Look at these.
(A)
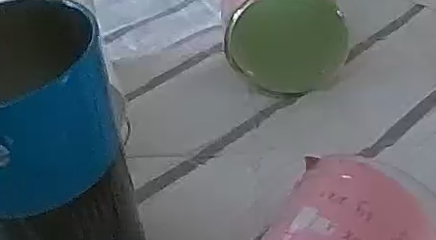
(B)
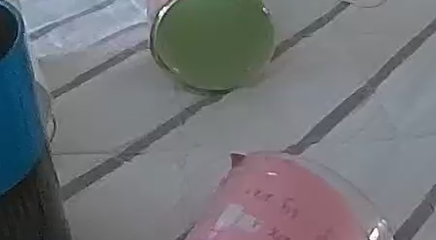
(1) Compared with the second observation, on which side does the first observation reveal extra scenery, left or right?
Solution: Left
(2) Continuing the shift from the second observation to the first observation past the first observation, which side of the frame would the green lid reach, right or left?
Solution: Right
